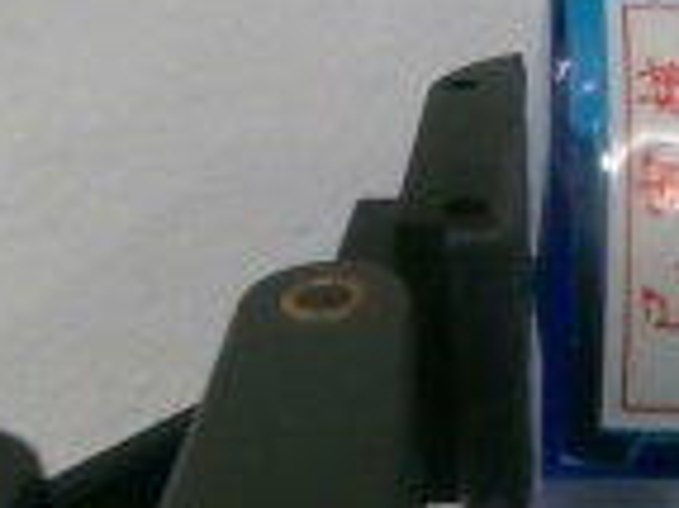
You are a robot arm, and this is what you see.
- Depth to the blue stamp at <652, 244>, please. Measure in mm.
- 89 millimeters
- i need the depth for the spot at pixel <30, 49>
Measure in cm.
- 15.7 centimeters
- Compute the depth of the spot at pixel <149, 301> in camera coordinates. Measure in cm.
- 14.3 centimeters
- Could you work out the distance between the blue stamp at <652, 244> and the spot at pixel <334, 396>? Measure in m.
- 0.036 meters
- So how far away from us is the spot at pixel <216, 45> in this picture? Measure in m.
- 0.153 meters
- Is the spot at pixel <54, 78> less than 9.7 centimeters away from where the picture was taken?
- no
